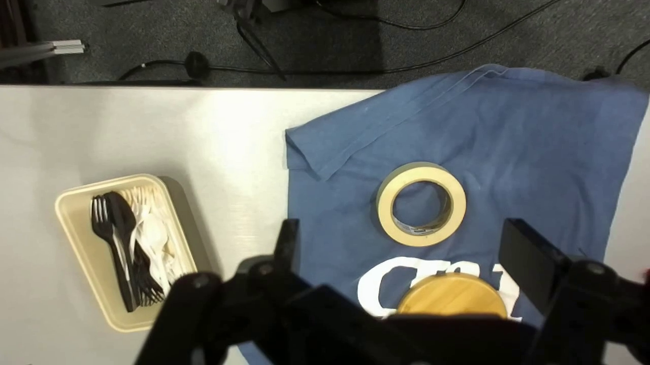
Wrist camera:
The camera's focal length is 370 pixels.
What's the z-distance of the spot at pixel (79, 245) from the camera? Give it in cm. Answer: Roughly 50.8cm.
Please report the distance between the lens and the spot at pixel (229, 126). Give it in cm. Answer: 49.3cm or so.
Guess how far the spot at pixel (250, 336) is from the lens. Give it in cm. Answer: About 11.7cm from the camera.
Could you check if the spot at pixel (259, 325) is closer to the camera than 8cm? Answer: No
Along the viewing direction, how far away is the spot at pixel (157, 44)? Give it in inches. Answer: Somewhere near 48.7in.
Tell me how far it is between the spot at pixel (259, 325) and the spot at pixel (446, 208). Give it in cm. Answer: Just about 42.3cm.
